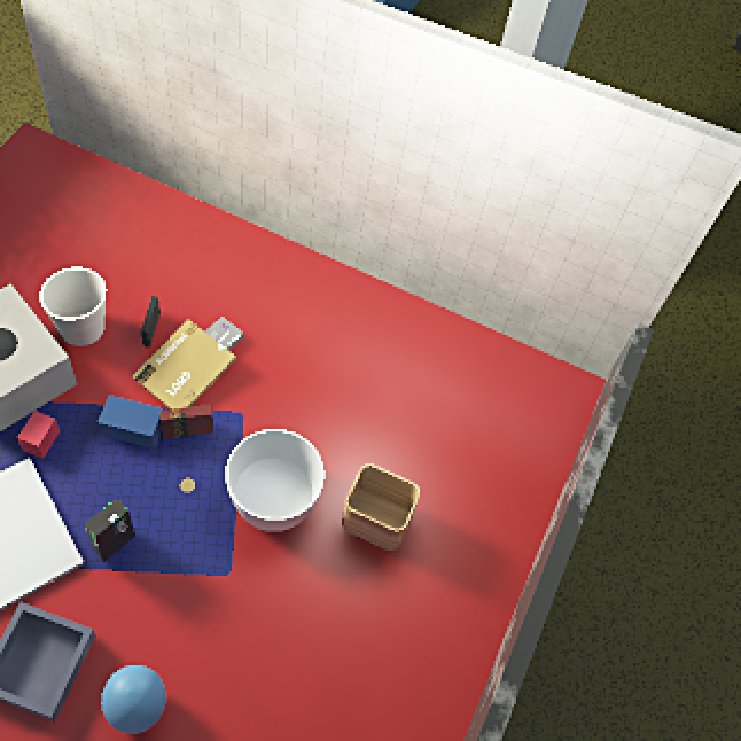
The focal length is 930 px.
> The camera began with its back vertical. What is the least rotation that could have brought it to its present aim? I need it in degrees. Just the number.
58
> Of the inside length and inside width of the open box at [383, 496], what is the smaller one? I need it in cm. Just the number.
6
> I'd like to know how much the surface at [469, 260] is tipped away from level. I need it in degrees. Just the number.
90
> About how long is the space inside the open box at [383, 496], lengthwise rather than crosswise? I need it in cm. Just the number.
7
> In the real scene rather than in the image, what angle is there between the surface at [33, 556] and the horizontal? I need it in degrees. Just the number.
0
